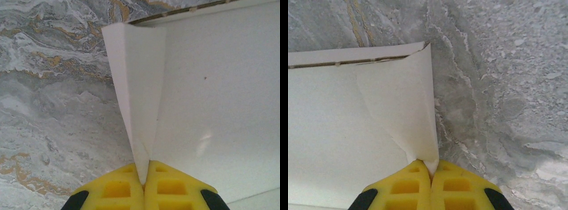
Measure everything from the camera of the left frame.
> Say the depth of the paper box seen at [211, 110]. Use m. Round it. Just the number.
0.12
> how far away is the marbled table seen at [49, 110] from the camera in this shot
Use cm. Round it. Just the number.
11
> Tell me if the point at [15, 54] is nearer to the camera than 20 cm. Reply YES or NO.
YES
